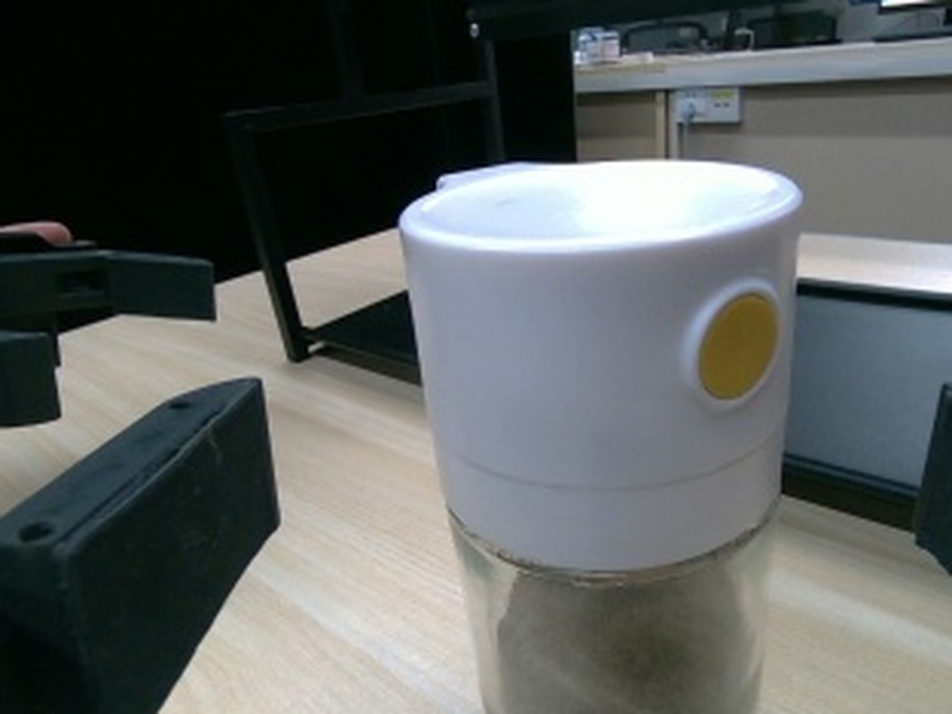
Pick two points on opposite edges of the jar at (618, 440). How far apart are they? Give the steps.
True span ≈ 5.5 cm
Edge pixels: (434, 440), (782, 440)
Span in the image = 782 − 434 = 348 px
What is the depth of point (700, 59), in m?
1.638
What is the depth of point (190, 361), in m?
0.435
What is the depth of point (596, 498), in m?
0.096
